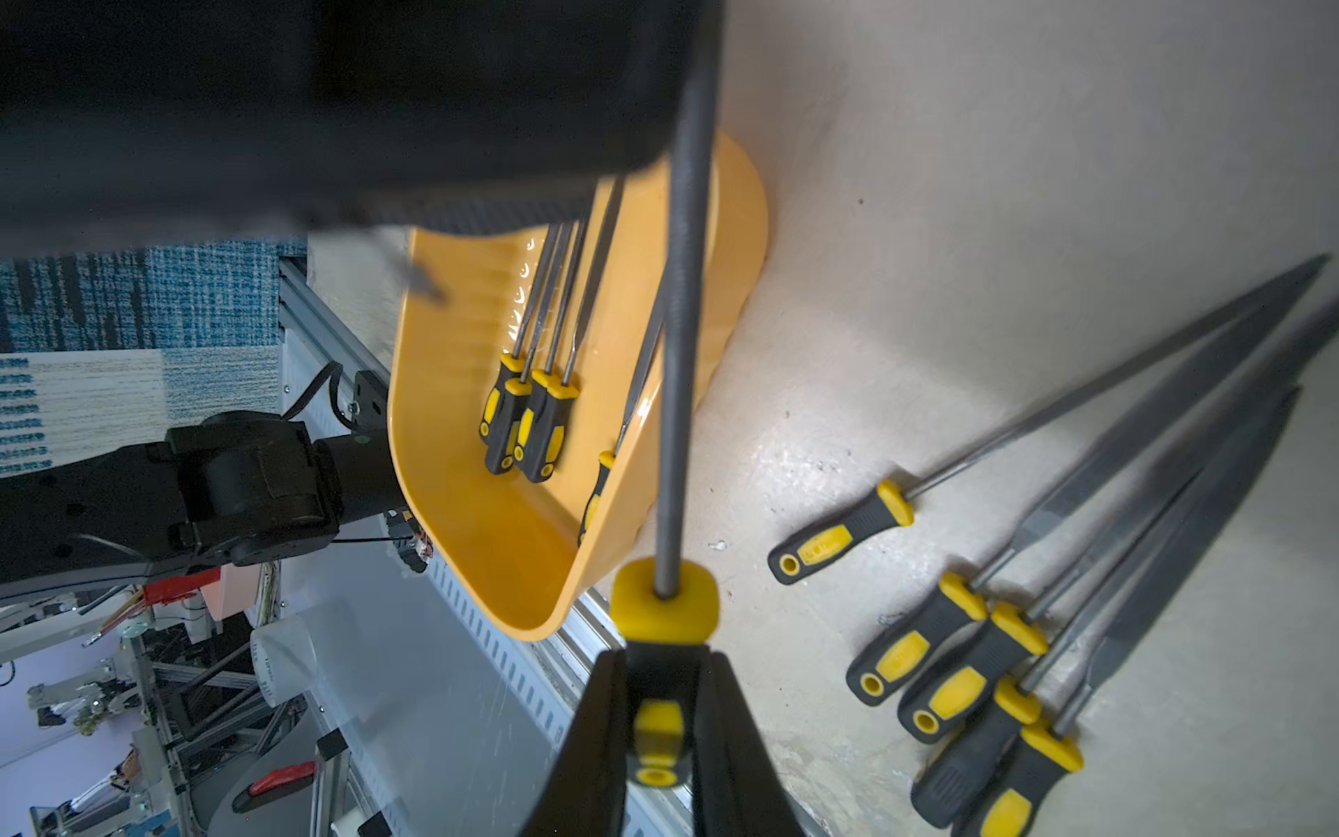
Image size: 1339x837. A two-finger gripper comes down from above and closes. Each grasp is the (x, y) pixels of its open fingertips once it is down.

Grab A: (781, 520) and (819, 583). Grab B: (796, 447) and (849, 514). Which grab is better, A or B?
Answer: A

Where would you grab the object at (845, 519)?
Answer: [[838, 471], [896, 559]]

